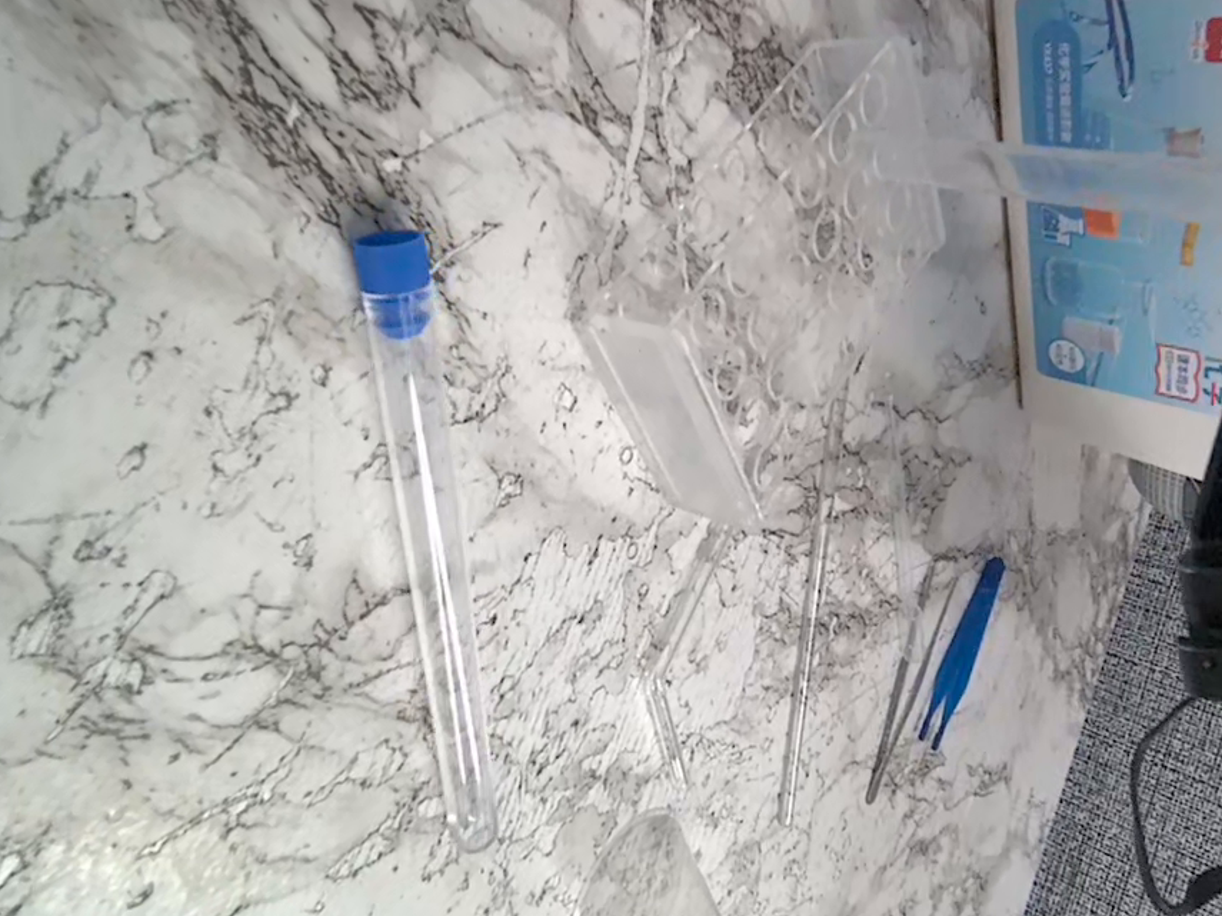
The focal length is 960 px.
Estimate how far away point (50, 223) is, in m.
0.167
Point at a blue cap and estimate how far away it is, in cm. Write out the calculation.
Position in the image: (395, 252)
Edge pixels: (388, 232), (404, 338)
Apparent span = sqrt((404 - 388)**2 + (338 - 232)**2) = 107 px
Physical span ~ 2.3 cm
Distance from the camera = focal length * physical span / apparent span = 960 * 2.3 / 107 = 20.6 cm
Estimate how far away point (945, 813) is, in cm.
58.8
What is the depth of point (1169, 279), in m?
0.415
